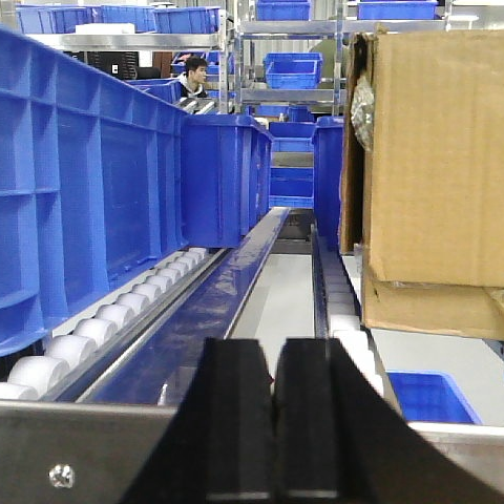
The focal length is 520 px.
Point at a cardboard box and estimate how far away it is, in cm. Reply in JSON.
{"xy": [482, 158], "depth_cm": 31.9}
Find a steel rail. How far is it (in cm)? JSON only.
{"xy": [32, 435], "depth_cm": 18.9}
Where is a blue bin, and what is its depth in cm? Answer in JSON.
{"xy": [42, 179], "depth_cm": 29.5}
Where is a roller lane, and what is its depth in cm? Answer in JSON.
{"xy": [105, 320], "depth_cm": 36.0}
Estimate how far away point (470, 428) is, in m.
0.193
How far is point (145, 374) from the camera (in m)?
0.264
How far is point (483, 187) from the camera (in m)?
0.320
